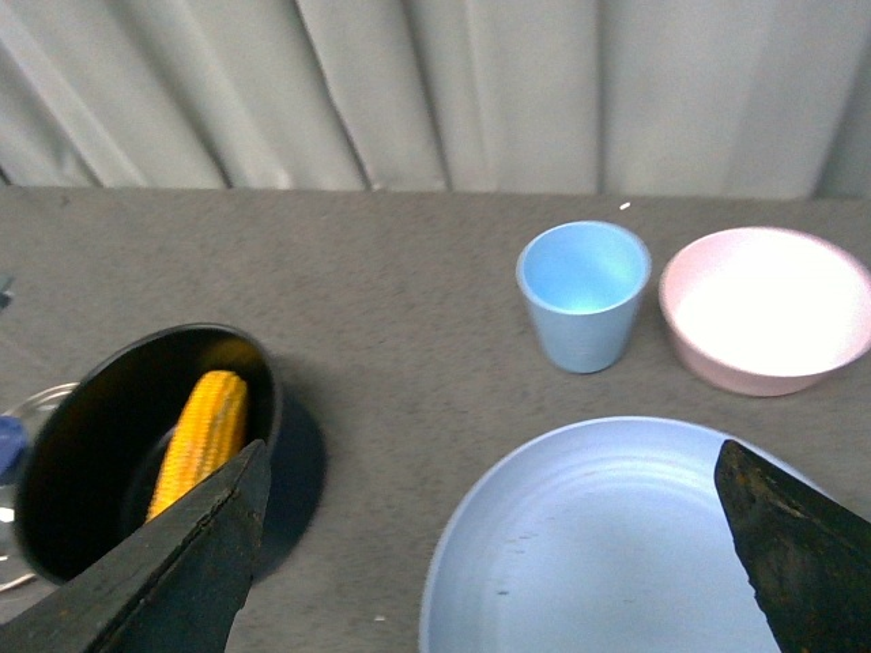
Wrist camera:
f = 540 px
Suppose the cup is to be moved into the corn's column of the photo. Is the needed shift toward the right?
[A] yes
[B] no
[B]

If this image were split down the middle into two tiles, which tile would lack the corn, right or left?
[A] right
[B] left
[A]

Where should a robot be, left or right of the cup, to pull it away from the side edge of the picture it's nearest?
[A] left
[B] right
[A]

